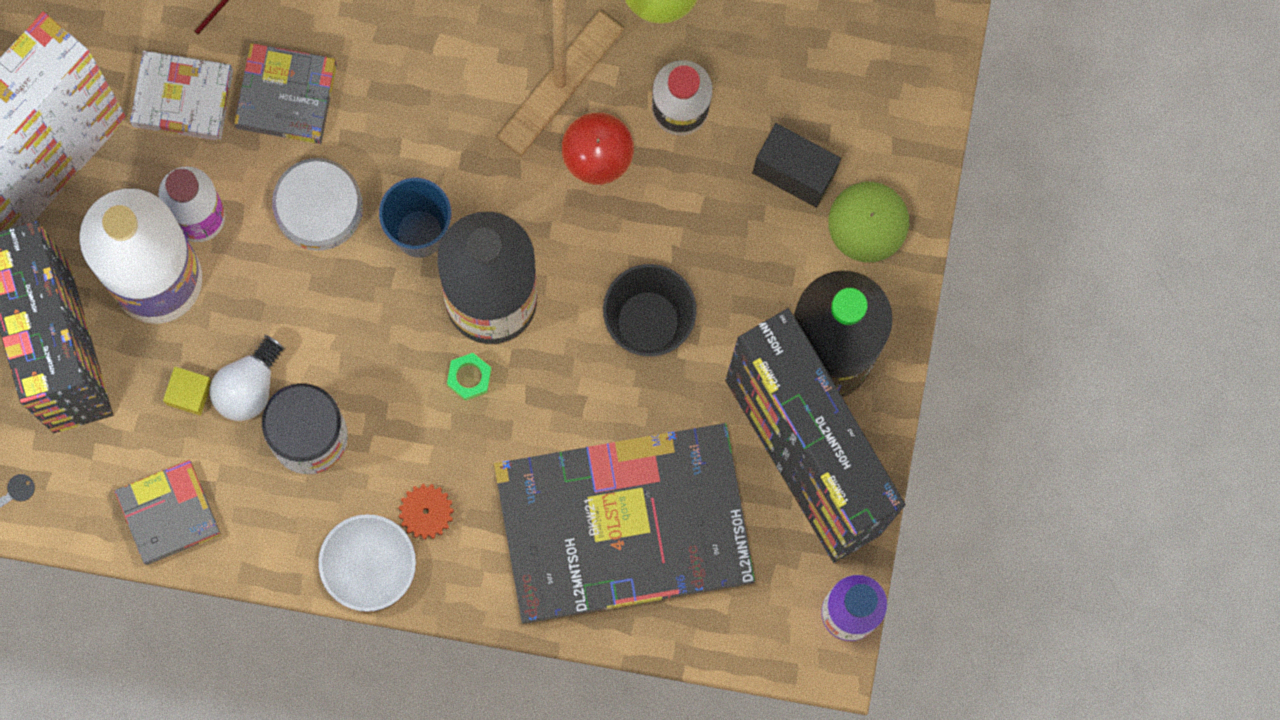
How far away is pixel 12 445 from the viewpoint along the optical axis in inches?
146.67

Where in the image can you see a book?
[624,523]

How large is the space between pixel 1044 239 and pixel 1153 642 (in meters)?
0.48

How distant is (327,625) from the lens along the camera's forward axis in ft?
14.69

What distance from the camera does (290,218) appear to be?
3.73 meters

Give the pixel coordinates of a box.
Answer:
(181, 95)

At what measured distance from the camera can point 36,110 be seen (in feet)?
11.39

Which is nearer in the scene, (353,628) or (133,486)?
(133,486)

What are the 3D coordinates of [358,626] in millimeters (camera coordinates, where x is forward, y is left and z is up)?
(4477, 322, -305)

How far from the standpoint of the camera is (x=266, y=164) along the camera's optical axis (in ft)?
12.36

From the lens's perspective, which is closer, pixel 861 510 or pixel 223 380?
pixel 861 510

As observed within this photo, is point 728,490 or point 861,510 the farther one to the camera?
point 728,490

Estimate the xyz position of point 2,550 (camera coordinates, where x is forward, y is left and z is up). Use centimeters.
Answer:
(371.1, 60.4, -18.0)

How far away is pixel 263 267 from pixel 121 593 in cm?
84.0

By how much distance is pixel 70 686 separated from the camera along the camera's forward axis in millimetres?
4462

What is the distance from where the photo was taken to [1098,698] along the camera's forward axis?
14.699 ft

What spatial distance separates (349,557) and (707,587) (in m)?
0.34

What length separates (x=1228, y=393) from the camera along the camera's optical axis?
4532 millimetres

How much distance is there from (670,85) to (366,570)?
1.776 ft
